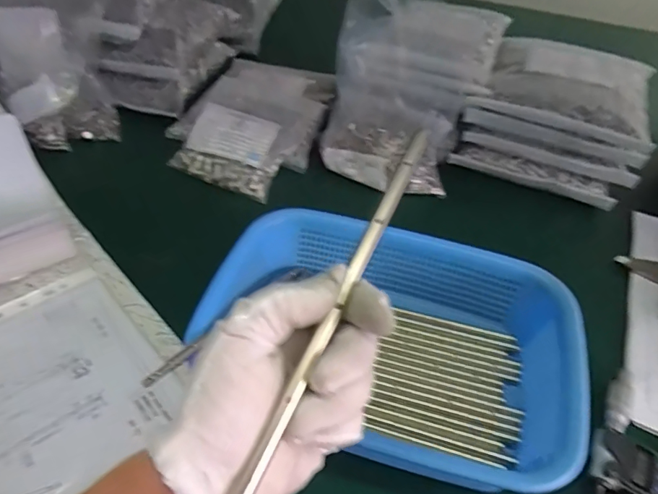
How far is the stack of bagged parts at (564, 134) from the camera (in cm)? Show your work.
Edge pixels: (468, 99), (652, 153)
Physical size ≈ 23.9 cm
Size in pixels = √((652 - 468)² + (153 - 99)²) = 192 px
Focal length ≈ 480 px
Distance = focal length × physical size / size in pixels = 480 × 23.9 / 192 = 59.8 cm
